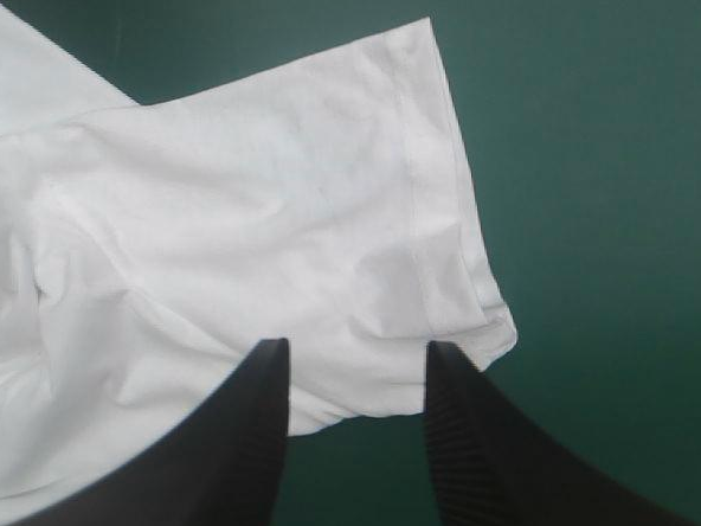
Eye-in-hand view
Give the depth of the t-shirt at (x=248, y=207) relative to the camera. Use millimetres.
Approximately 270 mm.

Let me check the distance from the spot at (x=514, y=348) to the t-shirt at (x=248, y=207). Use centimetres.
Approximately 14.1 cm.

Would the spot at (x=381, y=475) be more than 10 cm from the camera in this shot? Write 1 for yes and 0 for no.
1

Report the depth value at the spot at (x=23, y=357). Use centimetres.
Approximately 26.7 cm.

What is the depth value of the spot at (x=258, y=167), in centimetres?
Approximately 26.9 cm.

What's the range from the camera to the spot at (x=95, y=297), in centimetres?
Approximately 27.2 cm.

